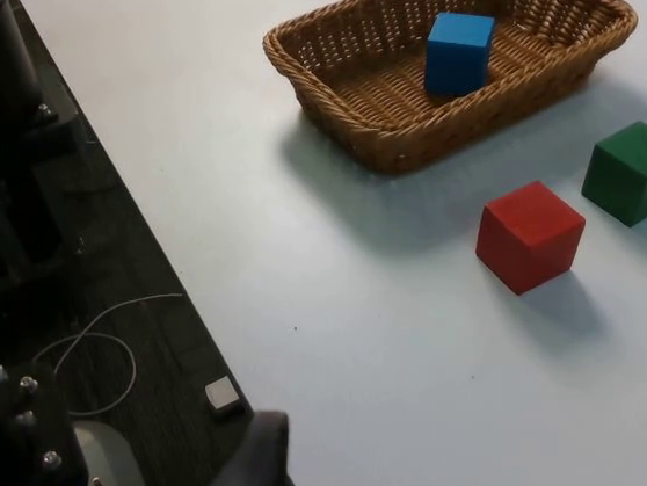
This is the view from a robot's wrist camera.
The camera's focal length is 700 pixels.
distance from the basket at (x=387, y=137) to the dark floor at (x=121, y=324) is roughly 40.1 inches
distance from the surface at (x=194, y=145) to the surface at (x=162, y=117) is roughly 2.2 inches
distance from the surface at (x=473, y=153) to the surface at (x=260, y=329) is roughly 9.9 inches
distance from the surface at (x=486, y=165) to the surface at (x=421, y=159) is roughly 2.3 inches
The estimated depth of the surface at (x=197, y=166) from the camera is 24.2 inches.
